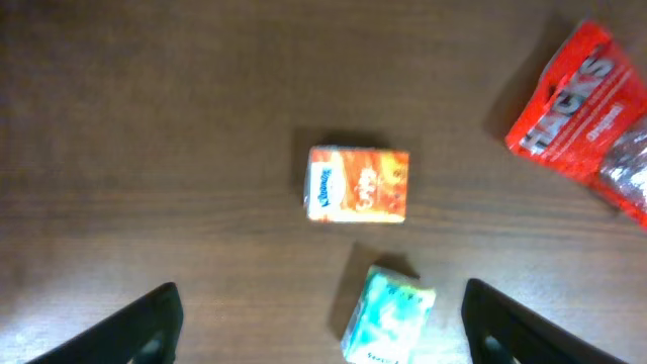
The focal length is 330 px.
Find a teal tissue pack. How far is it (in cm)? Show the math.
Location: (389, 317)
Endpoints: (355, 310), (418, 335)
Apparent size = sqrt((418 - 355)^2 + (335 - 310)^2) = 68 px
Physical size ≈ 5.3 cm
Distance = focal length * physical size / apparent size = 330 * 5.3 / 68 = 25.7 cm
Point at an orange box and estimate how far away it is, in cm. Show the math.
Location: (356, 180)
Endpoints: (306, 182), (406, 189)
Apparent size = sqrt((406 - 306)^2 + (189 - 182)^2) = 100 px
Physical size ≈ 7.6 cm
Distance = focal length * physical size / apparent size = 330 * 7.6 / 100 = 25.1 cm
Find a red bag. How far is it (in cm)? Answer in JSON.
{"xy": [587, 104], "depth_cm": 25.7}
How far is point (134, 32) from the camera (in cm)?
24.7
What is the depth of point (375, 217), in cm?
25.0
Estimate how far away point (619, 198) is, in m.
0.267
